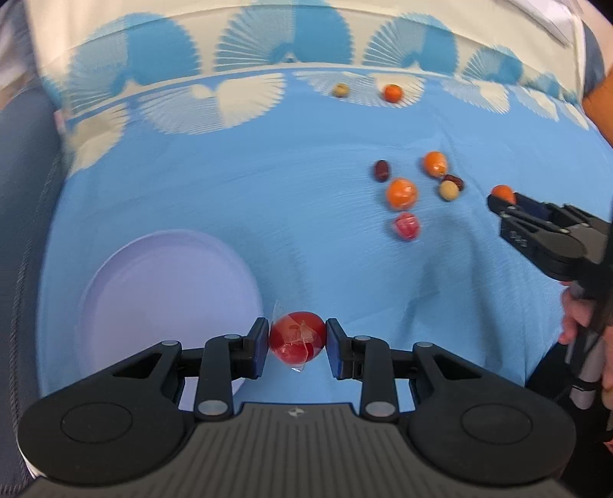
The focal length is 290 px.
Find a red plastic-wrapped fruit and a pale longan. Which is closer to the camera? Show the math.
Red plastic-wrapped fruit: pixel (297, 340), depth ≈ 13.6 cm
Pale longan: pixel (448, 189), depth ≈ 33.5 cm
Depths: 13.6 < 33.5
Closer to the camera: red plastic-wrapped fruit
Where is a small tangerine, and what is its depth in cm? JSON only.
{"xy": [392, 92], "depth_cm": 43.5}
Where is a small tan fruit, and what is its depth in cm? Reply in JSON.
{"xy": [339, 90], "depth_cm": 44.1}
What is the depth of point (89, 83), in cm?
33.9
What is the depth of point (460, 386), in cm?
6.2
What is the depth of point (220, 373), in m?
0.075
